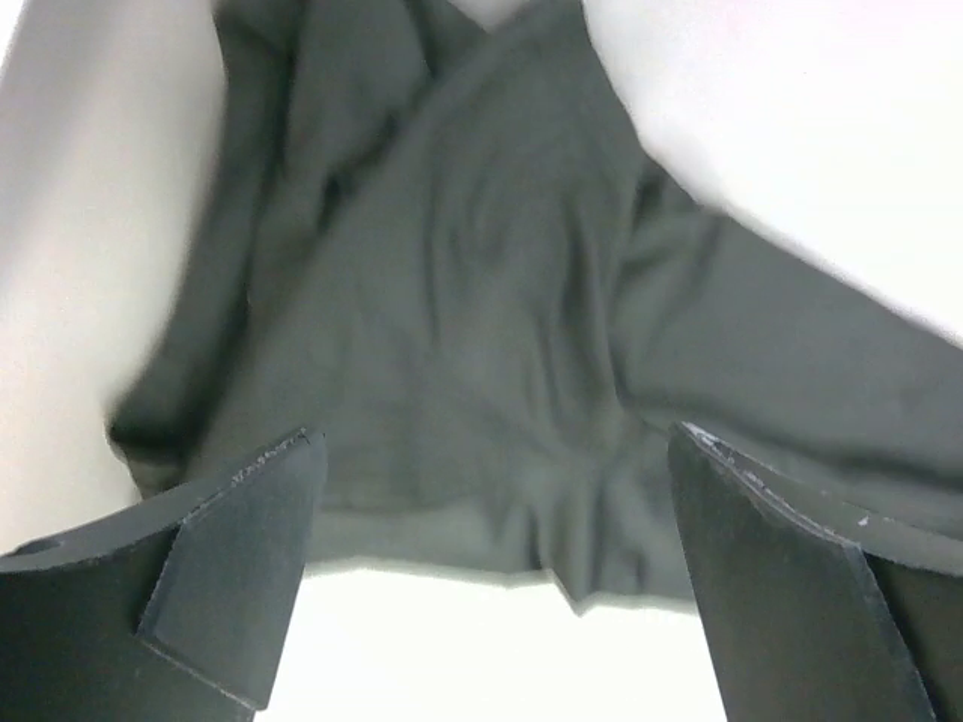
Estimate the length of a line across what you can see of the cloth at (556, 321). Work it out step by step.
Physical span ≈ 25.5 cm
Edges: (516, 572), (598, 58)
Span in the image = √((598 - 516)² + (572 - 58)²) = 520 px
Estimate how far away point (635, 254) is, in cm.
26.3
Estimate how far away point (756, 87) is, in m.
0.249
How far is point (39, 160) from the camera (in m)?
0.195
